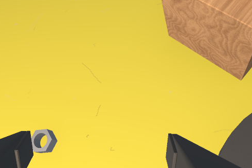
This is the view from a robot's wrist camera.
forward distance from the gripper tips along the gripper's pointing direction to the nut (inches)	2.3
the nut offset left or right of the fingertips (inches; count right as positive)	-2.1
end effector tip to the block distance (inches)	3.5
